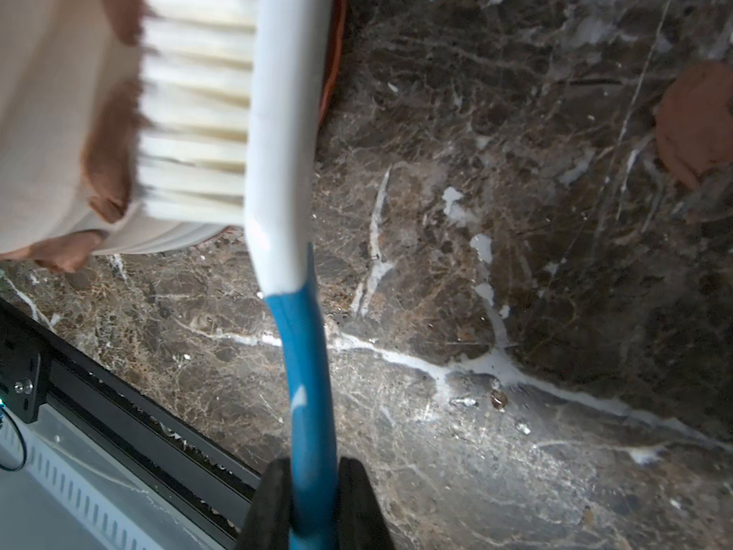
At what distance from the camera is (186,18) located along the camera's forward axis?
0.062 metres

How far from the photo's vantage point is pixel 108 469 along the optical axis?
239mm

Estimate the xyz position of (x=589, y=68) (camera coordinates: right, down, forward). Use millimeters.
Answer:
(87, -77, 157)

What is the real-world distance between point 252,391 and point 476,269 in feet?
0.461

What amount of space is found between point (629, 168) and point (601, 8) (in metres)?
0.060

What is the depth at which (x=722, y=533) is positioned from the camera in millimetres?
155

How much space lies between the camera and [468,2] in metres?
0.166

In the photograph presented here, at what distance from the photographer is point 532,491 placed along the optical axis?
0.171 metres

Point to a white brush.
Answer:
[280,109]

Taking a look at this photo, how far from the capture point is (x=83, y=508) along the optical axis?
9.84 inches

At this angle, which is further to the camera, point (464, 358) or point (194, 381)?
point (194, 381)

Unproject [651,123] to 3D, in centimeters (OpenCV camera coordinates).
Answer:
(10.6, -5.4, 15.3)

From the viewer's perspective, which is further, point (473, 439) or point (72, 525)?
point (72, 525)

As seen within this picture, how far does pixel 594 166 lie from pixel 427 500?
0.521 feet

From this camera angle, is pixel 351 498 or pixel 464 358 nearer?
pixel 351 498

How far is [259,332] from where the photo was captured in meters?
0.203

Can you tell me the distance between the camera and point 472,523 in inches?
7.00

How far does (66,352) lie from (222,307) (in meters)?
0.164
